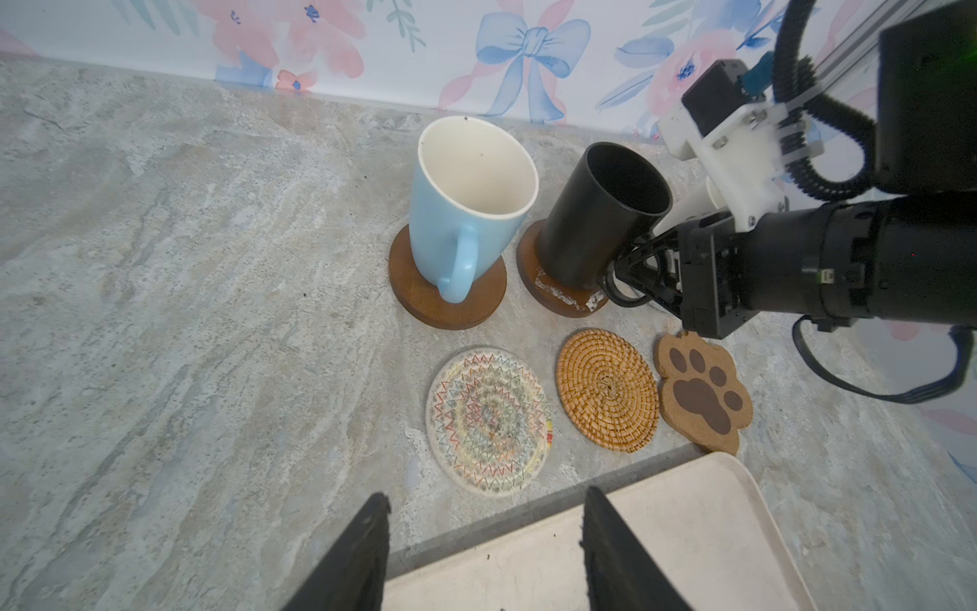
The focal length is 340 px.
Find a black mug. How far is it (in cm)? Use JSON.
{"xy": [592, 227], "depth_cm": 27.9}
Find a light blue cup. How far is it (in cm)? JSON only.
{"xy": [476, 179], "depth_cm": 26.7}
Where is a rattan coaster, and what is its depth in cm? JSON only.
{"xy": [605, 383], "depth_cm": 31.5}
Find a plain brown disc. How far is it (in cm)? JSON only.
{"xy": [419, 296], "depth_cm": 28.7}
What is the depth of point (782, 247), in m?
0.190
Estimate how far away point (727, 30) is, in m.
0.461
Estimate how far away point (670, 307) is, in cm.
26.0
